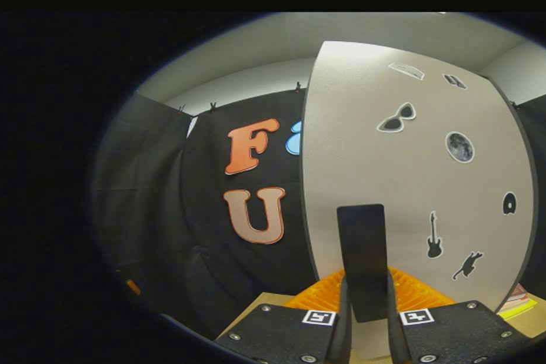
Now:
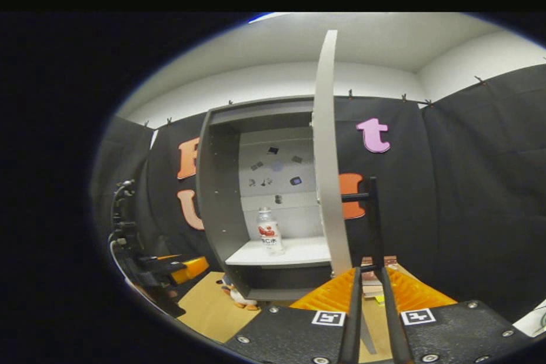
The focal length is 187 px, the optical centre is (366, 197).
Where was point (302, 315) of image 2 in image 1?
on the gripper
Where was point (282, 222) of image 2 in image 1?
hidden
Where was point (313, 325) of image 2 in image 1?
on the gripper
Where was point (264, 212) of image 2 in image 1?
hidden
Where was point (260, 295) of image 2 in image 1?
hidden
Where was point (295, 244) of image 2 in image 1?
hidden
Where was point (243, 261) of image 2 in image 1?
hidden
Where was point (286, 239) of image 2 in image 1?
hidden
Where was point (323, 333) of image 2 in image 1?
on the gripper
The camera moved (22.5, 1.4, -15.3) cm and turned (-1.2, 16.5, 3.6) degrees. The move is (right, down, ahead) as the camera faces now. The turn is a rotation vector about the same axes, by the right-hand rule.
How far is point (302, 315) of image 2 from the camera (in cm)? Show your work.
Match in image 1: it moves with the camera, so can't triangulate
Depth ≈ 6.9 cm
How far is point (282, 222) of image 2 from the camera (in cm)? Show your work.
Match in image 1: hidden, so can't triangulate
Depth ≈ 84.6 cm
